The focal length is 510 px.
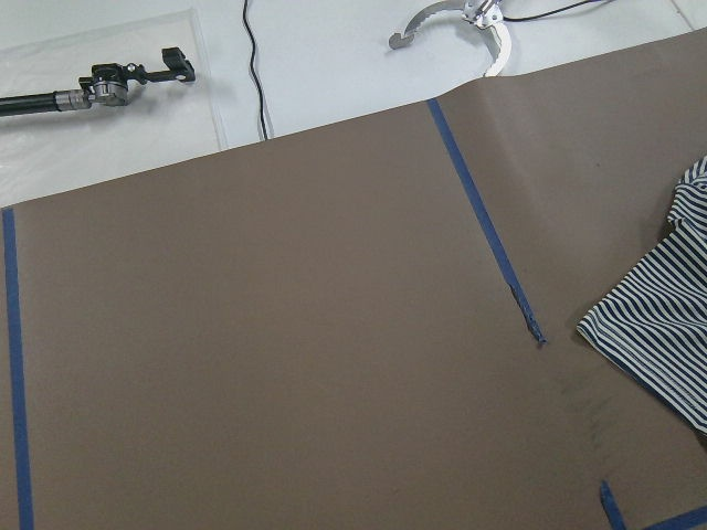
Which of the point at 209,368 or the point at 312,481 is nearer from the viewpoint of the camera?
the point at 312,481

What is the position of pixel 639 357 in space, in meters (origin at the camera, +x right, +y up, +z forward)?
(0.225, -0.071, 0.405)

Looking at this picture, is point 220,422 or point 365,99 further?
point 365,99

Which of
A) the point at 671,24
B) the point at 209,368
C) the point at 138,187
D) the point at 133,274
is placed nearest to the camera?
the point at 209,368

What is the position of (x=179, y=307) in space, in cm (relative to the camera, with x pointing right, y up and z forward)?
(-14.4, -3.3, 42.6)

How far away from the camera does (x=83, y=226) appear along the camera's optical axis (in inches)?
17.84

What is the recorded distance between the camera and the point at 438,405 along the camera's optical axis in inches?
15.55

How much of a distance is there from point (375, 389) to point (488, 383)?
3.49 inches

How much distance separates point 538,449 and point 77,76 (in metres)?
0.664

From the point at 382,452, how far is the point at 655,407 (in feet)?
0.696

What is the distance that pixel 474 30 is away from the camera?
0.664 metres

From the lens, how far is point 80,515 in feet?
1.211

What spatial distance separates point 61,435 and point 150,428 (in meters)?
0.068

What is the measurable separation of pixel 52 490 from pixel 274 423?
0.168 metres

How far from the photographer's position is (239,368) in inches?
16.02

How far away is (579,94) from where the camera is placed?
1.639 feet

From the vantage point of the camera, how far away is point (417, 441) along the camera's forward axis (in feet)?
1.265

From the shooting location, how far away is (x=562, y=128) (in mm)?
486

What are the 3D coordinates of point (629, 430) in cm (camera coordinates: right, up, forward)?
(20.7, -12.2, 38.7)

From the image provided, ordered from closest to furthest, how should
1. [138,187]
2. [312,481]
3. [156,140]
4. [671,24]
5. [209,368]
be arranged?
[312,481]
[209,368]
[138,187]
[156,140]
[671,24]

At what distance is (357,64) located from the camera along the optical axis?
0.648 m

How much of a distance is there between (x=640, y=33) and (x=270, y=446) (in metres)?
0.675

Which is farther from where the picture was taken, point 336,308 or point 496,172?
point 496,172
